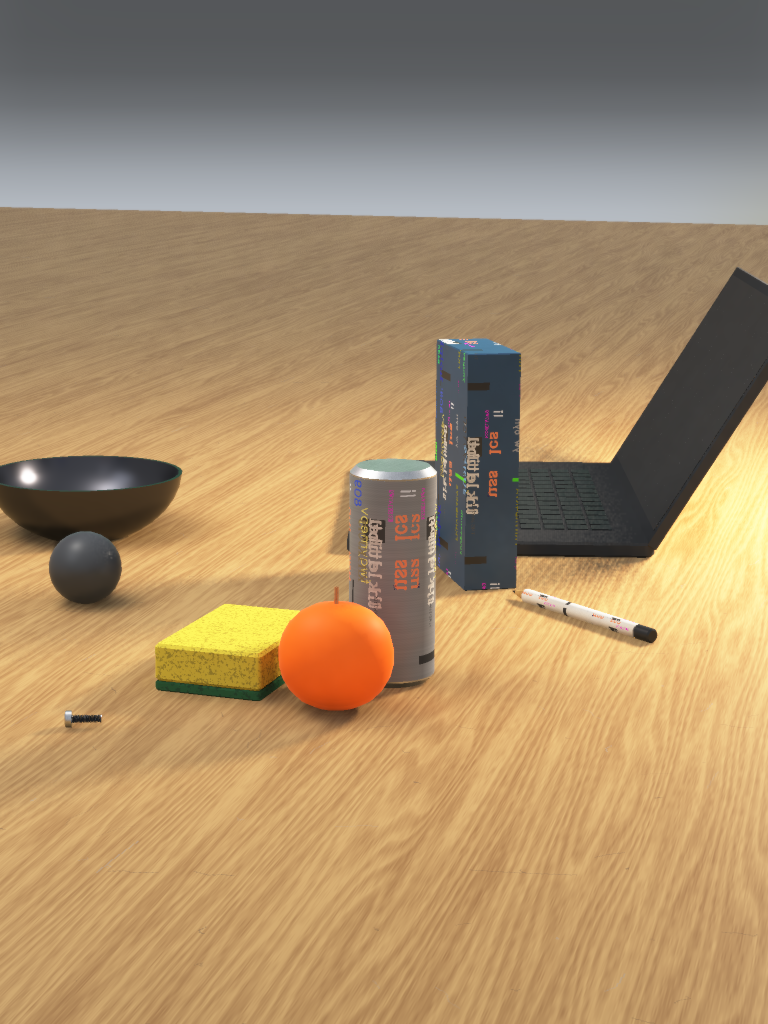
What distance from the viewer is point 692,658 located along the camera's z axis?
131.0 cm

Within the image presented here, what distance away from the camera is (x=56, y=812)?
102.2cm

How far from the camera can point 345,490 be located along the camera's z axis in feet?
6.075

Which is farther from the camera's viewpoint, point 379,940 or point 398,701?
point 398,701

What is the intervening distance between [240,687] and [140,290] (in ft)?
8.333

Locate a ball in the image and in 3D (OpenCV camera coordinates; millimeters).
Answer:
(85, 567), at (-207, 38, 1409)

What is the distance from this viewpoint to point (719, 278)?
401.2cm

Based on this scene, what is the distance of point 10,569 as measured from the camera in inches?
60.51

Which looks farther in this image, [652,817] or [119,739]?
[119,739]

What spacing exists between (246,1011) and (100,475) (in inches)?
38.15

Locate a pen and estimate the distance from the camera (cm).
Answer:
[588,615], 138.9 cm

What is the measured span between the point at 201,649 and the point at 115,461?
1.766 feet

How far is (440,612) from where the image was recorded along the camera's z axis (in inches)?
55.93

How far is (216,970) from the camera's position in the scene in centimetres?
84.0

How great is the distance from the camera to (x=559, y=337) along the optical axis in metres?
3.023

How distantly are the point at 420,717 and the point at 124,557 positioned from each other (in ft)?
1.520

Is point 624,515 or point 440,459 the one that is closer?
point 440,459

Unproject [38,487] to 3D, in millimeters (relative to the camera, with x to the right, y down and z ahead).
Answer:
(-290, -21, 1706)

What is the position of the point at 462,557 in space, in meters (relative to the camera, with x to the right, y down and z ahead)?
(0.057, 0.033, 1.483)
